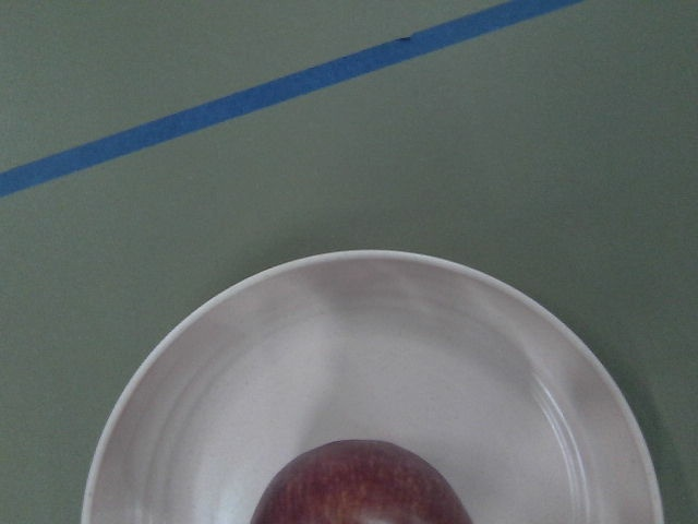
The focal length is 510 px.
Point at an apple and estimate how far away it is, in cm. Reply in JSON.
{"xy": [347, 480], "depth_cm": 14.2}
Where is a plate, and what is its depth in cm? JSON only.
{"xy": [416, 352], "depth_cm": 19.6}
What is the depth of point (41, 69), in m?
0.214
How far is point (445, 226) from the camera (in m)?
0.206
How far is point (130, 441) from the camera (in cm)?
18.3
